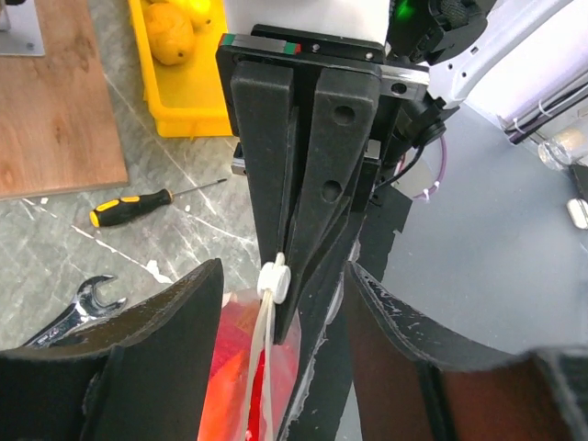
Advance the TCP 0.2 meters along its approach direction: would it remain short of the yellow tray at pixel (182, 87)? yes
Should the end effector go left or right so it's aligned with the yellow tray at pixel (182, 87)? left
